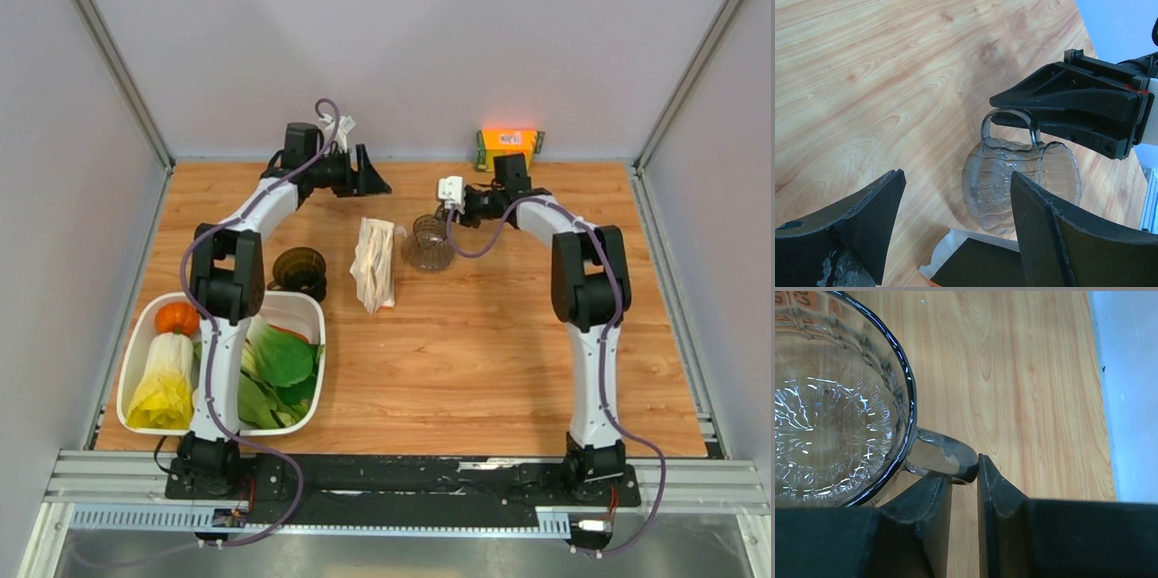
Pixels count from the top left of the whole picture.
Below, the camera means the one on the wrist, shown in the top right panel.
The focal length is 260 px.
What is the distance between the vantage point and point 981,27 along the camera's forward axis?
0.348 metres

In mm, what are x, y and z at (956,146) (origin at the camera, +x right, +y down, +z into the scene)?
(-11, 4, 290)

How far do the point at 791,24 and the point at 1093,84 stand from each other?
0.831 ft

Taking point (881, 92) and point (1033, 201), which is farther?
point (881, 92)

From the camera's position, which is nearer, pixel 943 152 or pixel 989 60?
pixel 943 152

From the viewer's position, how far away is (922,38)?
10.99 inches

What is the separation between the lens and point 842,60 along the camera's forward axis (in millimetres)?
218

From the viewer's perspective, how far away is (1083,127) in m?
0.239

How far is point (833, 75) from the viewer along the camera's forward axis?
211mm

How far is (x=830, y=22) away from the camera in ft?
0.706

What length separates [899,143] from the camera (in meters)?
0.243

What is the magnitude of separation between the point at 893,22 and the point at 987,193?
19.7 cm

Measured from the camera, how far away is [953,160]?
28.4 cm

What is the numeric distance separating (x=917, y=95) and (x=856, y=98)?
0.064 m

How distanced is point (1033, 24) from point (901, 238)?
0.394 meters

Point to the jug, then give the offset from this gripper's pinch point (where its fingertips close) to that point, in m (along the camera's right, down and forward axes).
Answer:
(986, 185), offset (0.027, 0.024, 0.117)

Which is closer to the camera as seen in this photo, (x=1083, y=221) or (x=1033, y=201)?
(x=1083, y=221)

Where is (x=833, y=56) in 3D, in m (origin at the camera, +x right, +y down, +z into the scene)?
(-0.112, -0.073, 0.213)
